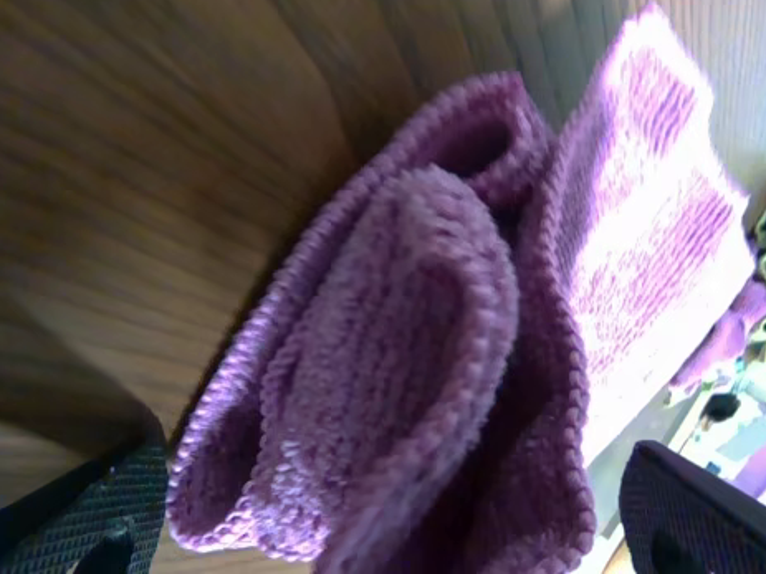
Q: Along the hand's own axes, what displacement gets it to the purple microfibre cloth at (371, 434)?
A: 1 mm to the left, then 16 mm up, then 9 mm back
